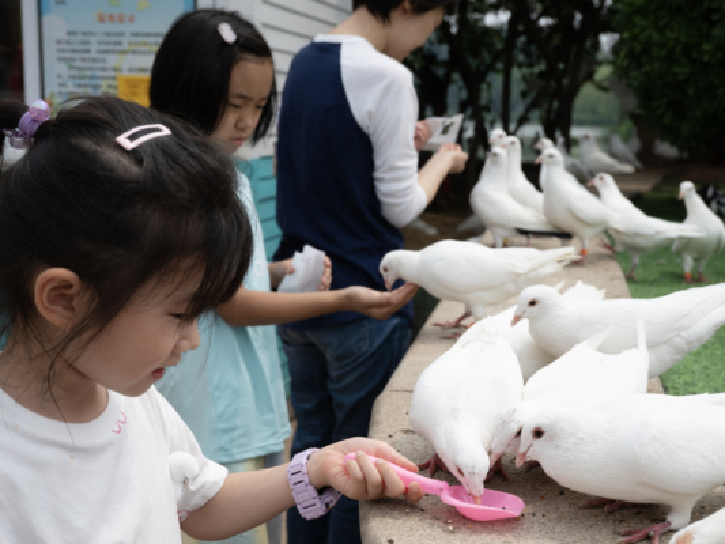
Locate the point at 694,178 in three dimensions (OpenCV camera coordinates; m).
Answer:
(5.38, -1.51, 11.28)

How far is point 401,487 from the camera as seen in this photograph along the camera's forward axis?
4.47ft

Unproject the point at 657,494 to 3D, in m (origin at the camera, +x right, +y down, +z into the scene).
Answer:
(0.58, 0.44, 1.37)

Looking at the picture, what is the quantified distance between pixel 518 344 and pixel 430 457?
0.61 m

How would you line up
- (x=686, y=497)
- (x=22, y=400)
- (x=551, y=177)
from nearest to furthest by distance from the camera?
(x=22, y=400), (x=686, y=497), (x=551, y=177)

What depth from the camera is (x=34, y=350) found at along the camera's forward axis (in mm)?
1090

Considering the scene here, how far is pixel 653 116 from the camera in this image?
7078 mm

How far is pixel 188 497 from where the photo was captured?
135cm

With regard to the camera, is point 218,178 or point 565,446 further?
point 565,446

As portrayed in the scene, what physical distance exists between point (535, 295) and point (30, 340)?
1376 mm

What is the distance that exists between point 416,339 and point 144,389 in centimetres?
183

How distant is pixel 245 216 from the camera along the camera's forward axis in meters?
1.15

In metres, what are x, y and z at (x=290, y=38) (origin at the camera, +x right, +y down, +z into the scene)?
(-0.50, -1.62, 4.94)

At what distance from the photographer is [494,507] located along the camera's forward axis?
1415mm

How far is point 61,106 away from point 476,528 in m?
1.07

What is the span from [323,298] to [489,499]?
84 cm

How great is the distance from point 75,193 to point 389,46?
1671mm

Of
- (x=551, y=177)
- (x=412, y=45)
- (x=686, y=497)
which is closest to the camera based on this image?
(x=686, y=497)

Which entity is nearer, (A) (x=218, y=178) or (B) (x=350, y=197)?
(A) (x=218, y=178)

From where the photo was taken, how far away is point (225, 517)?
1376mm

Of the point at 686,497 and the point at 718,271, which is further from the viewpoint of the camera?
the point at 718,271

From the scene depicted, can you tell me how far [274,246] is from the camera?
5.04m

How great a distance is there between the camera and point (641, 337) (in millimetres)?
1768
